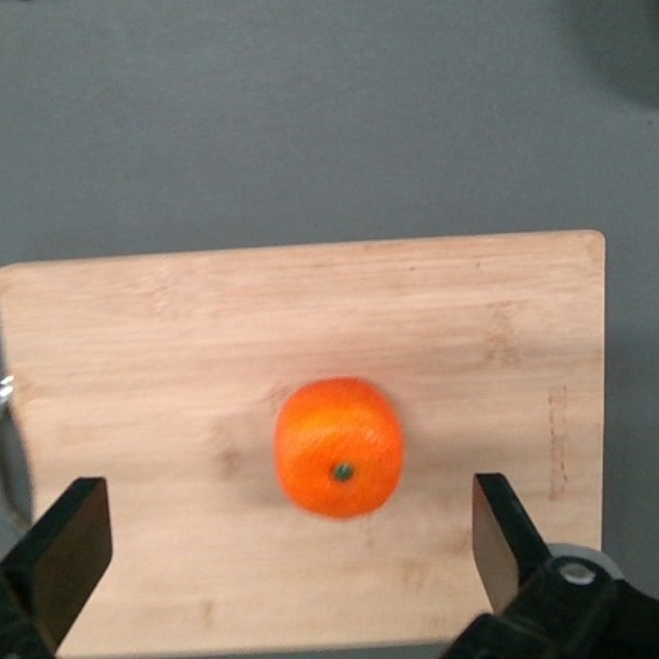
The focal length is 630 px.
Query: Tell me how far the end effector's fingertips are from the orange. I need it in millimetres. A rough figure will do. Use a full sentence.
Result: The orange sits 132 mm from the gripper's fingertips.
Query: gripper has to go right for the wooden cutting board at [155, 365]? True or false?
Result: false
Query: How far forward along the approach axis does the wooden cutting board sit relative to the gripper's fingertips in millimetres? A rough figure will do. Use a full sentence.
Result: Projected onto the approach axis, the distance from the fingertips to the wooden cutting board comes to 181 mm.
